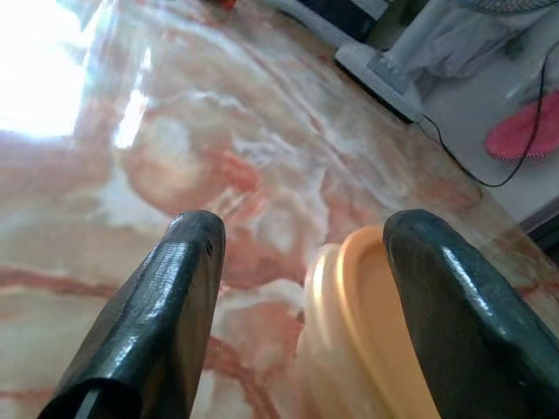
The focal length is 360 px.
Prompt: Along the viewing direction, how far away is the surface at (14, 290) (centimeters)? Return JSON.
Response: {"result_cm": 12.1}

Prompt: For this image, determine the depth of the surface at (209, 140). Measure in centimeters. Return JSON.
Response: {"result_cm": 25.6}

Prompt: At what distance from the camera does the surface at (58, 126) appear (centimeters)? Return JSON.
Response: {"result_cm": 18.3}

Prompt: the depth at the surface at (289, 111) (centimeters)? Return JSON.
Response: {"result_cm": 38.8}

